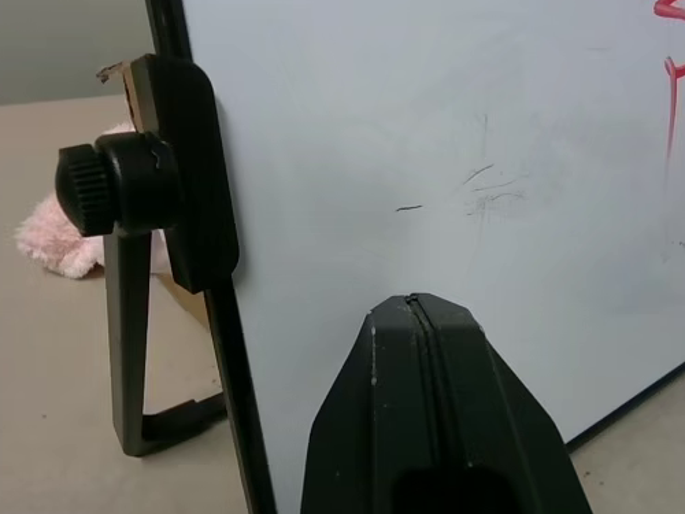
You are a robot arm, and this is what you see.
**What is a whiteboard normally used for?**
It is used for writing or drawing with erasable markers.

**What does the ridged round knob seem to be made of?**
Black plastic

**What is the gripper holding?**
Nothing, it looks closed and empty

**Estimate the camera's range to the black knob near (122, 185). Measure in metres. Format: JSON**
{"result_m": 0.083}

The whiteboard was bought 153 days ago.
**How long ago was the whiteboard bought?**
The whiteboard was bought 153 days ago.

